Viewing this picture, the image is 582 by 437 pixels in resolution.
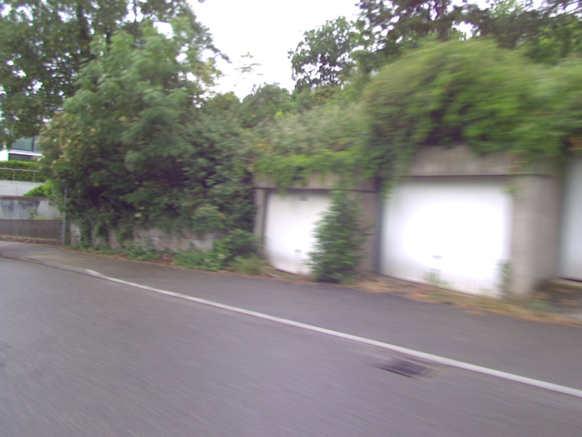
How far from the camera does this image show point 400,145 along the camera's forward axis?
8486 millimetres

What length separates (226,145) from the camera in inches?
483

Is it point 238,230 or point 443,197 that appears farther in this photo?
point 238,230

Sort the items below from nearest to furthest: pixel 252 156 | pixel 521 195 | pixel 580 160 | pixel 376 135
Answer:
pixel 521 195 → pixel 580 160 → pixel 376 135 → pixel 252 156

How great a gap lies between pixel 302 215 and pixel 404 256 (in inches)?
112

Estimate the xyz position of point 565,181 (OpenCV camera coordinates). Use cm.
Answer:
(478, -63, 743)

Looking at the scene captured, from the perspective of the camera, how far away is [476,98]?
7.25 m

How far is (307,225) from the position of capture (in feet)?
34.5

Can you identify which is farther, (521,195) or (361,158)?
(361,158)

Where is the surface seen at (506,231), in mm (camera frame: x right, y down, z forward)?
(3658, 223, 7296)

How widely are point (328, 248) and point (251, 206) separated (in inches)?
123

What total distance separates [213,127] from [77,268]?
517 cm

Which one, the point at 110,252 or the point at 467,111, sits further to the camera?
the point at 110,252

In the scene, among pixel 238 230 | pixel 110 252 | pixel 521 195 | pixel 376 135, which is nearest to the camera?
pixel 521 195

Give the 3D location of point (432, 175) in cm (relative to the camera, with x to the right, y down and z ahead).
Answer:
(278, -83, 841)

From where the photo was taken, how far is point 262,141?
11.7m

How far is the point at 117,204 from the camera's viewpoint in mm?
14132

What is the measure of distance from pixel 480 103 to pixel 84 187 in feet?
45.2

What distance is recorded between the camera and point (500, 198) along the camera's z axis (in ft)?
24.1

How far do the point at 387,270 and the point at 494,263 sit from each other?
7.56 ft

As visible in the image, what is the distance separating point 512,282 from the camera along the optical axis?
22.9 ft

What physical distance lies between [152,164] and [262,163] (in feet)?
15.6

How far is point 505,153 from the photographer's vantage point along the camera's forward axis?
703cm
